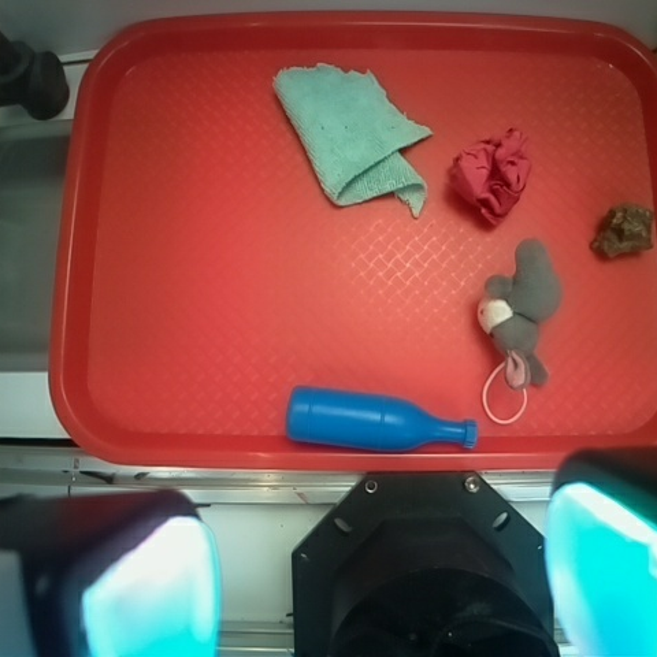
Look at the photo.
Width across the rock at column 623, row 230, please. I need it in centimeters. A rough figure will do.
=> 3 cm
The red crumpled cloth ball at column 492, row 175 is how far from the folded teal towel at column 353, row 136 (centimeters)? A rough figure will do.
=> 10 cm
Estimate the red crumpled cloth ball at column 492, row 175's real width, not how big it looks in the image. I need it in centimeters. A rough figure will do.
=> 5 cm
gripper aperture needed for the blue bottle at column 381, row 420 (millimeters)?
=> 32 mm
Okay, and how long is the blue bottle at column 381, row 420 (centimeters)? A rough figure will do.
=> 11 cm
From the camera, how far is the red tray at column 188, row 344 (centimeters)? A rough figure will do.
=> 29 cm
